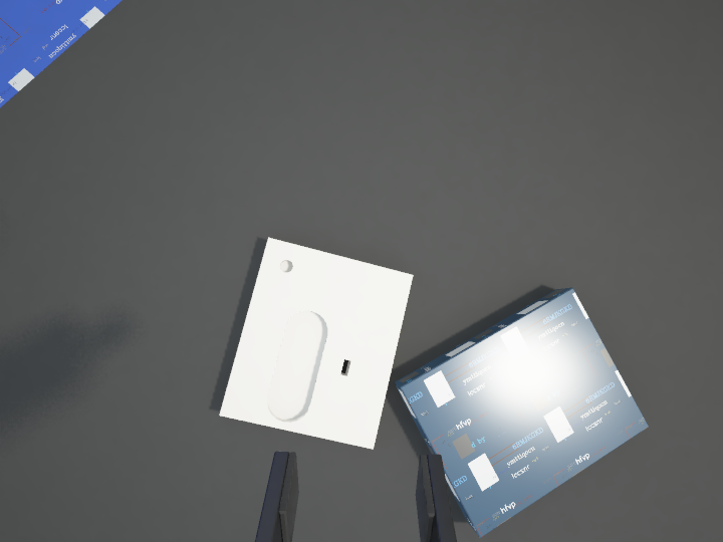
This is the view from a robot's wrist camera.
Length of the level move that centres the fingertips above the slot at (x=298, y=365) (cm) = 2
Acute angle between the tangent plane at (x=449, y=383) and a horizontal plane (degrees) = 0
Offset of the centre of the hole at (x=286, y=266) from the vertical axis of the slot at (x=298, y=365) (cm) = 8
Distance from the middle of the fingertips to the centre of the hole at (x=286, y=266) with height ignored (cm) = 9
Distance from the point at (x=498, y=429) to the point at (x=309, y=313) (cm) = 18
